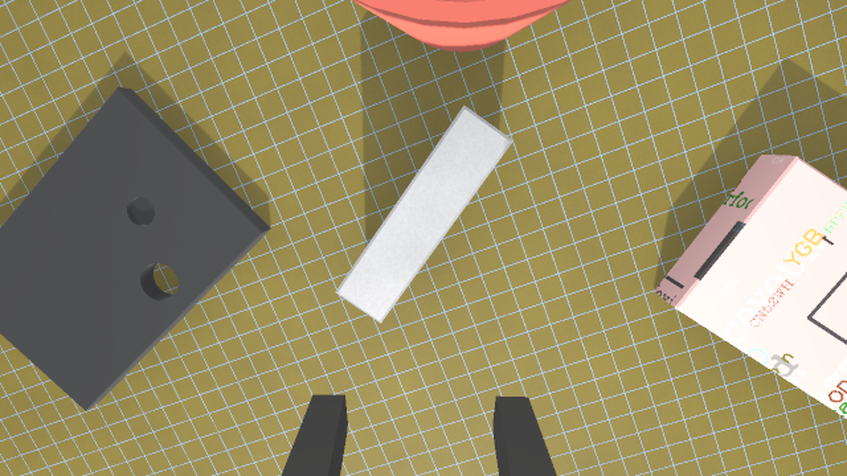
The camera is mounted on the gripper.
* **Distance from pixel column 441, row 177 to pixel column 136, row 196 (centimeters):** 13
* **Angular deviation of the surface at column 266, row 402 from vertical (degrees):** 90
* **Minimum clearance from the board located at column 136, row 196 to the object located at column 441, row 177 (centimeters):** 4
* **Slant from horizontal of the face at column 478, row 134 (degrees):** 0
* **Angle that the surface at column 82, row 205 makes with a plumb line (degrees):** 90
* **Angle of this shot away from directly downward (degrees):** 12
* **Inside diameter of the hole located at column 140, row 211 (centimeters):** 1
